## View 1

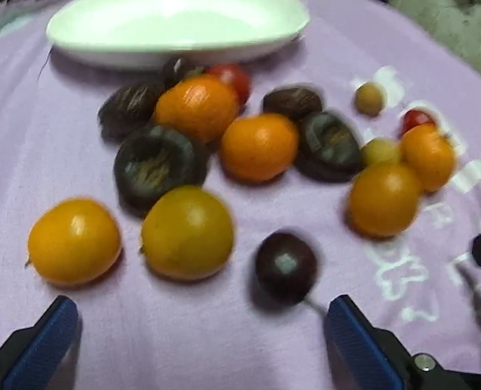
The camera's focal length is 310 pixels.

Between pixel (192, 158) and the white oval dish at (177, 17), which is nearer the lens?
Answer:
pixel (192, 158)
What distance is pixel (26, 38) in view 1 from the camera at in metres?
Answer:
0.289 m
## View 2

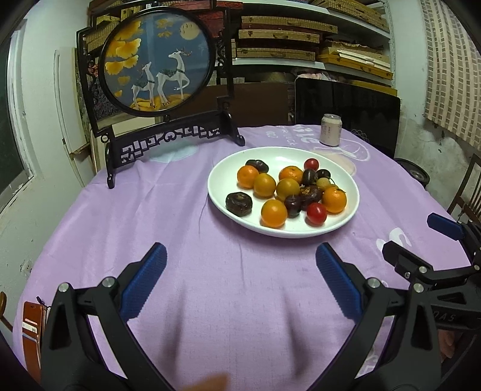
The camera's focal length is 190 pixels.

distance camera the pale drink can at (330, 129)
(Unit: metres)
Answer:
0.472 m
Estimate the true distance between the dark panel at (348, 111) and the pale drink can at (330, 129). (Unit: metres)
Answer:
0.816 m
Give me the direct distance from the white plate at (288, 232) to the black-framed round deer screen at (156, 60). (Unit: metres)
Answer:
0.467 m
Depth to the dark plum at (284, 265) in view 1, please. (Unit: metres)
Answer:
0.105 m
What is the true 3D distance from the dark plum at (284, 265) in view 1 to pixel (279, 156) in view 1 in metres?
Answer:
0.061 m
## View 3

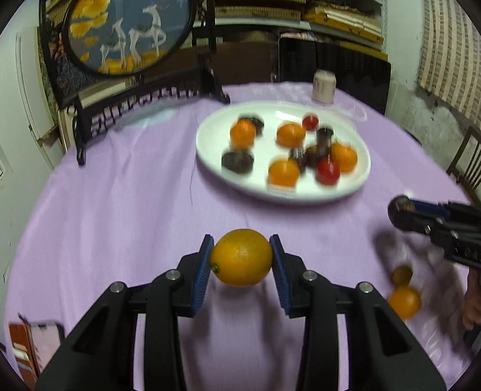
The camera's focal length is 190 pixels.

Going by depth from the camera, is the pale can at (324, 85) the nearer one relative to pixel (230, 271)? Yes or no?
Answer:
no
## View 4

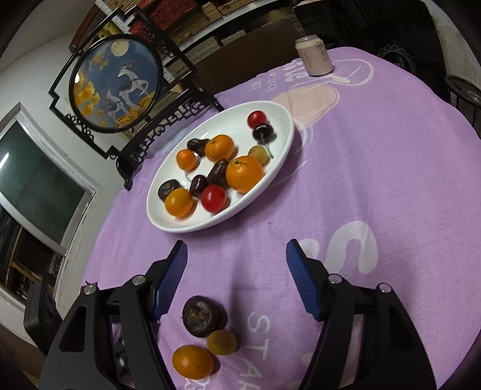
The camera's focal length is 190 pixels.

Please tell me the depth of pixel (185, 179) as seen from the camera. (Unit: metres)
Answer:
0.311 m
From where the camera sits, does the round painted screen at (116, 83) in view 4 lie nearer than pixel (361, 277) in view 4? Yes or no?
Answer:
no
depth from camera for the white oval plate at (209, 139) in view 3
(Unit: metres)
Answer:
0.268 m
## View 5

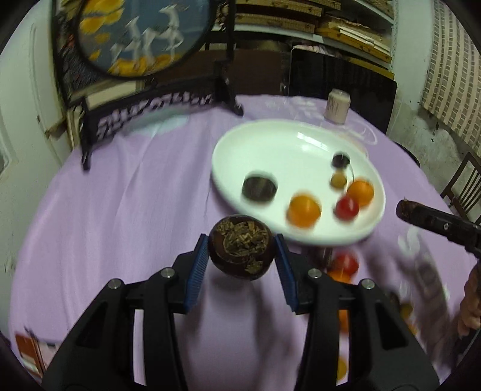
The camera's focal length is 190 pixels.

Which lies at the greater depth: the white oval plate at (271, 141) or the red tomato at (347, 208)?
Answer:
the white oval plate
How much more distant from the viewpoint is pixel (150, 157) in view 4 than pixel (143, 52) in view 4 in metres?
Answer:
0.223 m
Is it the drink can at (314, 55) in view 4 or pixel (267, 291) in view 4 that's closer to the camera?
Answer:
pixel (267, 291) in view 4
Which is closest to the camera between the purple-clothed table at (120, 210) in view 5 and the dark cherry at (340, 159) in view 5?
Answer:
the purple-clothed table
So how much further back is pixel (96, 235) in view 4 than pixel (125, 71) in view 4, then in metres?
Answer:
0.705 m
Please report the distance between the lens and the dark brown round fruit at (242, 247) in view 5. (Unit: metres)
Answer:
0.103 m
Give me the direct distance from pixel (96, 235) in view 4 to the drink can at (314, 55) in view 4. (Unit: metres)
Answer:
1.548 m
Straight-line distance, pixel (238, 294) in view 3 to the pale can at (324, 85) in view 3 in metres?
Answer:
0.510 m
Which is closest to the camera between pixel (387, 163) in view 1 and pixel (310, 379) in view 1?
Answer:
pixel (310, 379) in view 1
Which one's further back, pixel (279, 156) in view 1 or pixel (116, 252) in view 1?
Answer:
pixel (279, 156) in view 1
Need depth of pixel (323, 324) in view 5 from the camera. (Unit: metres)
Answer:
0.046 m
